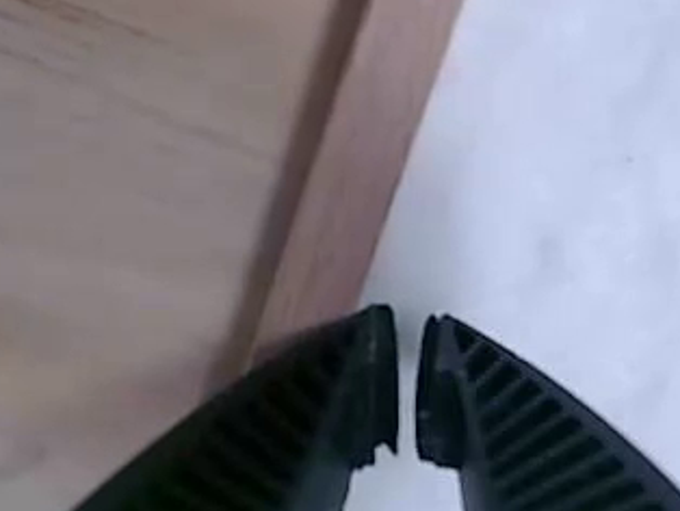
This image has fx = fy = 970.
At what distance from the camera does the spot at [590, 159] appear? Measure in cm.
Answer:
That's 14.0 cm.
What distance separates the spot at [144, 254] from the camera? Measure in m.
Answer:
The spot at [144, 254] sits about 0.146 m away.
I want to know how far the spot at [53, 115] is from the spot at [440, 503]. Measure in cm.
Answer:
It comes to 7.9 cm.
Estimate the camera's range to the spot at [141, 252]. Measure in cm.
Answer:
Around 14.6 cm.
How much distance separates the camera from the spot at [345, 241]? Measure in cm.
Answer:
About 14.2 cm from the camera.
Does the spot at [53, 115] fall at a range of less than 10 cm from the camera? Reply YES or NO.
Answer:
NO
